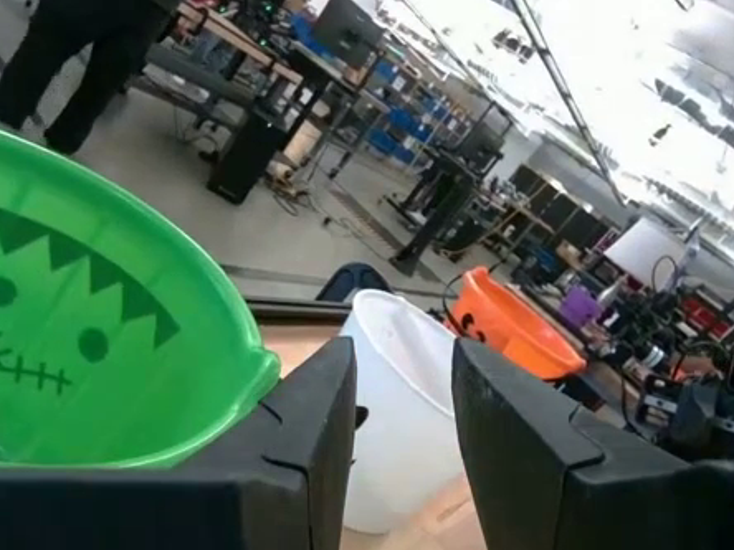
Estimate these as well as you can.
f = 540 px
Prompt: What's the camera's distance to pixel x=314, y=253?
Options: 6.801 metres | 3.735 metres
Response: 3.735 metres

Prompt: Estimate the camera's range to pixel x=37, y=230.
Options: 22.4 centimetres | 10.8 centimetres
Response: 22.4 centimetres

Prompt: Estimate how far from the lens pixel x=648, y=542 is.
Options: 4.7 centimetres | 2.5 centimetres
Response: 4.7 centimetres

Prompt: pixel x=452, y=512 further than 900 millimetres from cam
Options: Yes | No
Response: No

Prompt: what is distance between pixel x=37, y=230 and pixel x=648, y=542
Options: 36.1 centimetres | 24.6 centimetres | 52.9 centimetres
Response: 24.6 centimetres

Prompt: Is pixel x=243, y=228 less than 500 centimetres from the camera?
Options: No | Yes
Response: Yes

